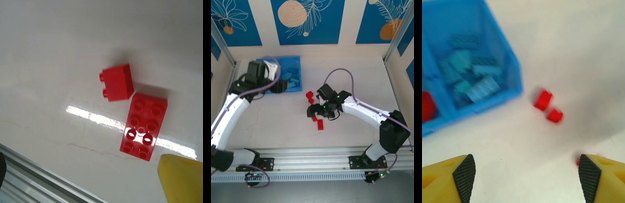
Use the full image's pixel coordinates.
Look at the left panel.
<question>fingertips to the long brick at <143, 126>, forward component along the gripper's pointing direction only in cm? A rough figure will do.</question>
<answer>7 cm along the approach axis.</answer>
<question>What left-right and up-down translation of the end effector aligns it with the rail at <29, 177>, leaving depth alone in cm? A rough figure will do.</question>
<answer>9 cm left and 19 cm down, roughly.</answer>
<question>In the wrist camera's image, what's the vertical gap between the small brick at <117, 81> and the gripper's pointing direction in cm? A rough figure will do.</question>
<answer>Roughly 2 cm up.</answer>
<question>what's the side-to-side gap from the fingers to the long brick at <143, 126>
[cm] A rough figure will do.</question>
<answer>For the long brick at <143, 126>: 6 cm right.</answer>
<question>how far in front of the tool tip is the rail at <29, 177>, along the approach
[cm] A rough figure will do.</question>
<answer>About 14 cm.</answer>
<question>Depth estimate for the small brick at <117, 81>, please. [cm] A rough figure will do.</question>
<answer>15 cm or so.</answer>
